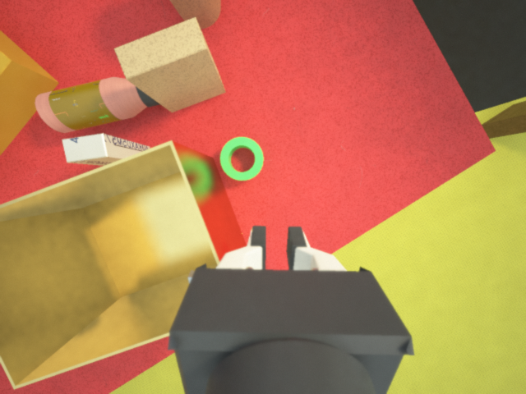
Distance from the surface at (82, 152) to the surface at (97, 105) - 7.0 centimetres
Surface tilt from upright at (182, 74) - 0°
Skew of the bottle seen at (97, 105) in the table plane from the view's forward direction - 78°
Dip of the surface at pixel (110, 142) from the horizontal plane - 90°
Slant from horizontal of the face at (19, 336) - 90°
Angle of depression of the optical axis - 85°
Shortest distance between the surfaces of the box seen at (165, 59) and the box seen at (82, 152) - 5.2 centimetres
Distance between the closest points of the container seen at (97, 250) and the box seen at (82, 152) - 2.0 centimetres
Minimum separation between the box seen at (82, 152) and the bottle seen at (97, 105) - 3.0 centimetres
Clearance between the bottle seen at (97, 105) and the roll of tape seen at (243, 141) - 8.9 centimetres
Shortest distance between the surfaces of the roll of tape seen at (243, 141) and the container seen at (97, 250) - 0.9 centimetres
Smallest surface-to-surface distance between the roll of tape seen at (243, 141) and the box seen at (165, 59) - 6.0 centimetres
